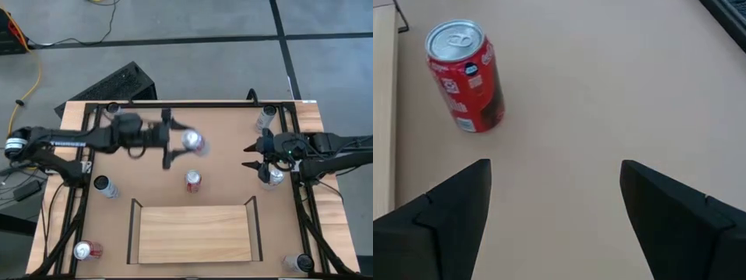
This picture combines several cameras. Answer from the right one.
**Question:** Compute the real length of the red can near (466, 76).
**Answer:** 12.2 cm

**Question:** More than 3 cm wide: is that true of the red can near (466, 76)?
**Answer:** yes

**Question:** Give me the range from the camera to the red can near (466, 76).
**Answer:** 25.4 cm

